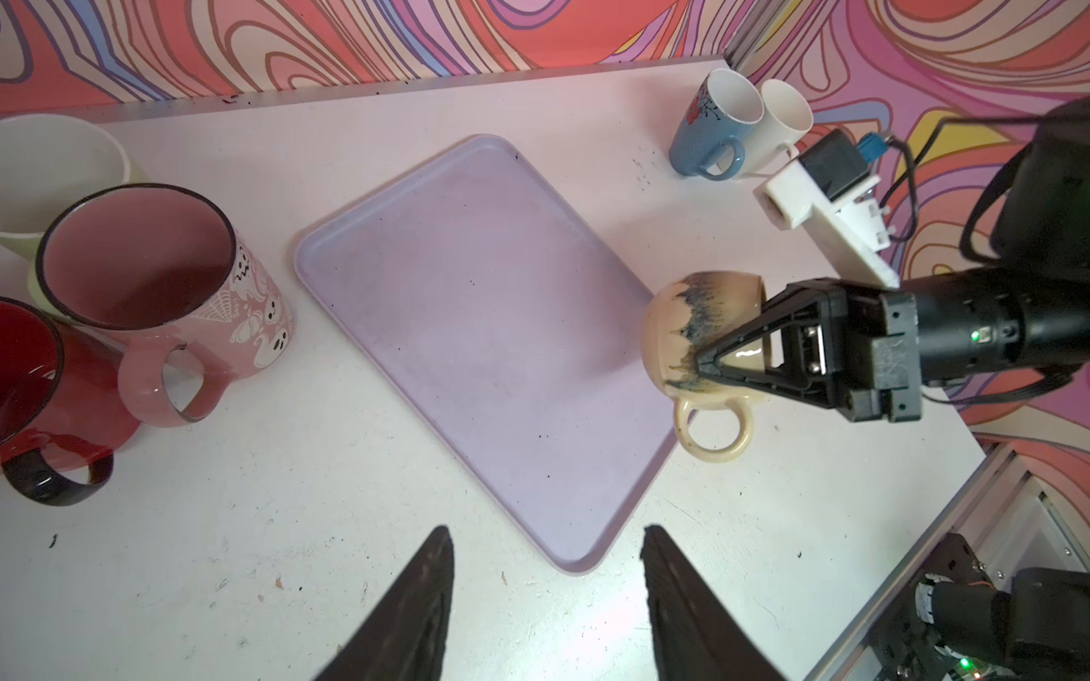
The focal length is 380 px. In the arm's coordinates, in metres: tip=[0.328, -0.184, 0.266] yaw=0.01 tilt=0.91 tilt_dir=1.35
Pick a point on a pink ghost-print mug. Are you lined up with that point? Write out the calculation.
Pink ghost-print mug: pixel (145, 265)
Going straight down, the gripper lands at: (457, 524)
Offset right in the image ≈ -0.223 m
Offset up in the image ≈ 0.151 m
Image right, in the arm's axes = (cos(yaw), sin(yaw)) = (cos(0.01), sin(0.01)) = (1.000, 0.010)
Image up, in the arm's axes = (-sin(yaw), cos(yaw)) = (-0.010, 1.000)
Move = offset right × image right + offset up × image up = -0.223 × (1.000, 0.010) + 0.151 × (-0.010, 1.000) = (-0.225, 0.149) m
Target = tip + move = (0.328, -0.184) + (-0.225, 0.149) = (0.103, -0.035) m
Distance to move = √((-0.225)² + 0.149²) = 0.270 m
Lined up (within 0.02 m)? 0.270 ≥ 0.02, so no
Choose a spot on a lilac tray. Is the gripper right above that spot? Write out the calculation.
Lilac tray: pixel (463, 275)
Going straight down, the gripper lands at: (457, 524)
Offset right in the image ≈ -0.013 m
Offset up in the image ≈ 0.216 m
Image right, in the arm's axes = (cos(yaw), sin(yaw)) = (cos(0.01), sin(0.01)) = (1.000, 0.010)
Image up, in the arm's axes = (-sin(yaw), cos(yaw)) = (-0.010, 1.000)
Move = offset right × image right + offset up × image up = -0.013 × (1.000, 0.010) + 0.216 × (-0.010, 1.000) = (-0.015, 0.216) m
Target = tip + move = (0.328, -0.184) + (-0.015, 0.216) = (0.313, 0.032) m
Distance to move = √((-0.015)² + 0.216²) = 0.217 m
Lined up (within 0.02 m)? 0.217 ≥ 0.02, so no
